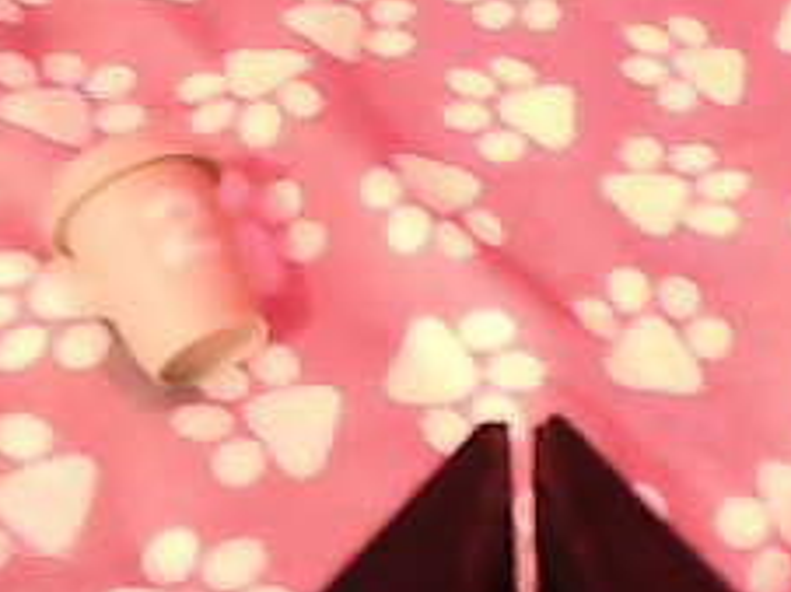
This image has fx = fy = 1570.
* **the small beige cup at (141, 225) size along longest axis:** 4.8cm
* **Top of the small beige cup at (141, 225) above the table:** 3.2cm
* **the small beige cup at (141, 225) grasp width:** 3.0cm
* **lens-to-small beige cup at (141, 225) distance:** 29.9cm
